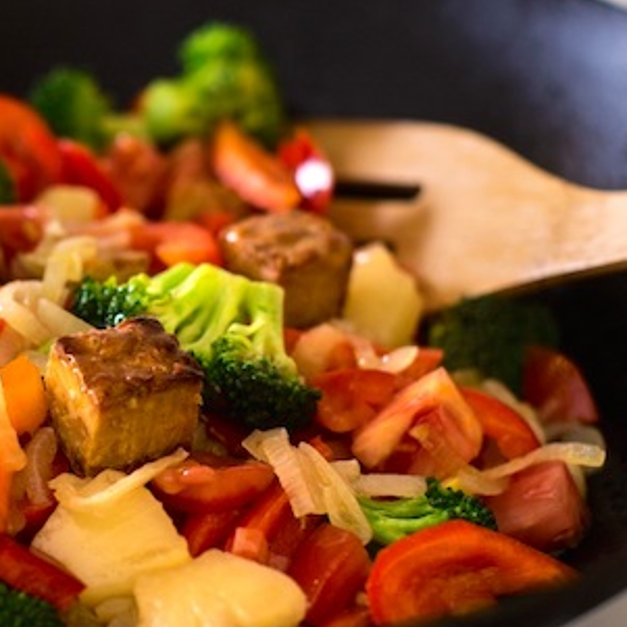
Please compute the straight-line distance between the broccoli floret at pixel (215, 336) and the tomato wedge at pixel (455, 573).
They're about 83 millimetres apart.
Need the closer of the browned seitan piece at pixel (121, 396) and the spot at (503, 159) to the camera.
The browned seitan piece at pixel (121, 396) is in front.
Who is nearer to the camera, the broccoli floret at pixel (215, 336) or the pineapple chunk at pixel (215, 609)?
The pineapple chunk, by the look of it.
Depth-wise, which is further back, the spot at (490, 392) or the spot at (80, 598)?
The spot at (490, 392) sits farther back.
